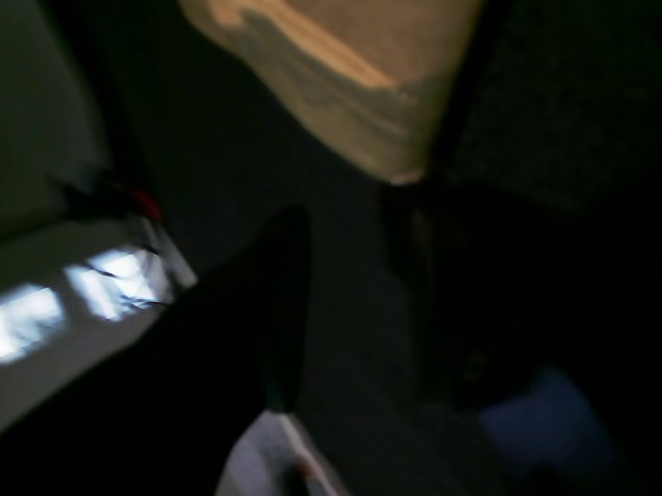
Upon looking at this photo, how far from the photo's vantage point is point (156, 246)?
28.94 inches

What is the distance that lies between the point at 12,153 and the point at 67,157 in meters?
0.058

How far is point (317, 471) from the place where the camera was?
0.424 m

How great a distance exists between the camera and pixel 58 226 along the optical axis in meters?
0.694

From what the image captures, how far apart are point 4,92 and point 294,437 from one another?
51.2 cm

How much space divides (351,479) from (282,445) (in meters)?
0.174

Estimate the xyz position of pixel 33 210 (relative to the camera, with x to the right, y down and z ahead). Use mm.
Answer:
(-392, -47, 671)

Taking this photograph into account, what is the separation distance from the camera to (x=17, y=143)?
0.622 meters

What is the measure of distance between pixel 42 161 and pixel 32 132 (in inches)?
1.49

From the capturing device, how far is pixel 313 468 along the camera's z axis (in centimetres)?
43.7

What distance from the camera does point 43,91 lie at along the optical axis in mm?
603

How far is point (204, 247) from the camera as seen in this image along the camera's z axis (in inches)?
17.65

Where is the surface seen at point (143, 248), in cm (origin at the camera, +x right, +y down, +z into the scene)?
(-29.0, 0.3, 77.4)

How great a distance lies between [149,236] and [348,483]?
0.520 m

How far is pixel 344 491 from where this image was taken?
36.5cm

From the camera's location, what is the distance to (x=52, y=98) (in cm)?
61.2

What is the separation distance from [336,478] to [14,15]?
581 mm

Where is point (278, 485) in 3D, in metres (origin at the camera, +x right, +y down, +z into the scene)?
(-0.055, 0.252, 0.494)
